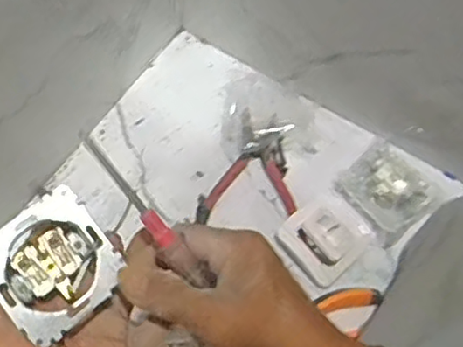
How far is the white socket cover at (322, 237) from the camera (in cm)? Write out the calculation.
Edge pixels: (289, 260), (346, 204)
Physical span ≈ 8.6 cm
Span in the image = √((346 − 289)² + (260 − 204)²) = 80 px
Focal length ≈ 610 px
Distance from the camera = focal length × physical span / span in the image = 610 × 8.6 / 80 = 65.6 cm
